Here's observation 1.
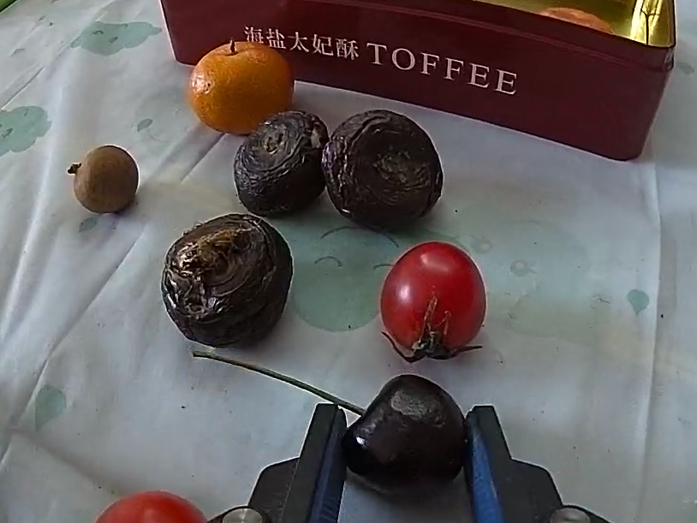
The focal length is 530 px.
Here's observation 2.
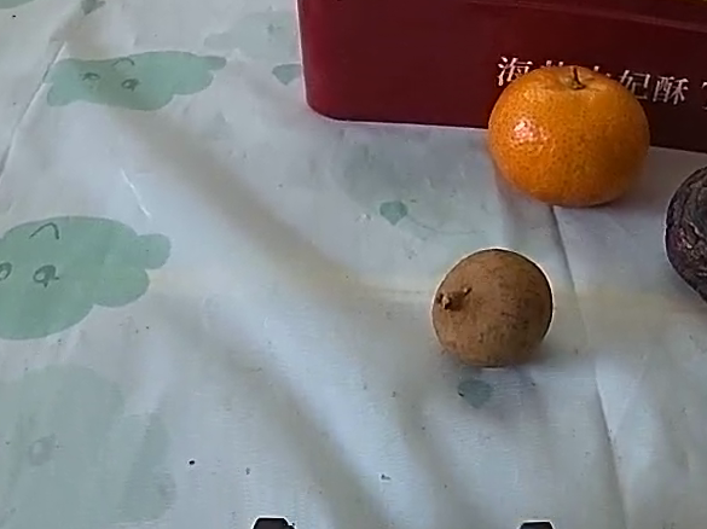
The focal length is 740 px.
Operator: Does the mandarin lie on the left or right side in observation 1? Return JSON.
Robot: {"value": "left"}
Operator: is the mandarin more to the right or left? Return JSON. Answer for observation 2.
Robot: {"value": "right"}
